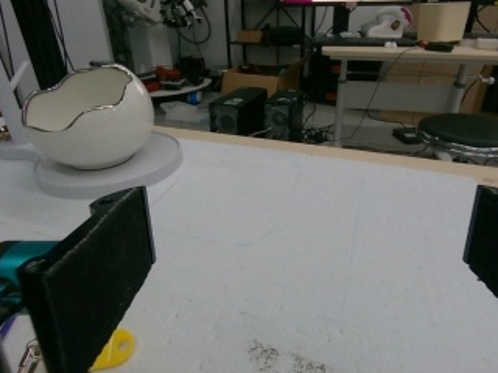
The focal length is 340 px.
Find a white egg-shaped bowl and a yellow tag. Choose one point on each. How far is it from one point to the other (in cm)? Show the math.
White egg-shaped bowl: at (87, 117), depth ≈ 32.8 cm
Yellow tag: at (120, 347), depth ≈ 20.0 cm
Gap across the image ≈ 18.6 cm
Depth gap = 32.8 − 20.0 = 12.8 cm
Distance = √(gap across the image² + depth gap²) = √(18.6² + 12.8²) = 22.6 cm
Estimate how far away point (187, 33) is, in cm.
316.4
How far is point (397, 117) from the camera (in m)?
2.356
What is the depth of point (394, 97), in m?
1.917
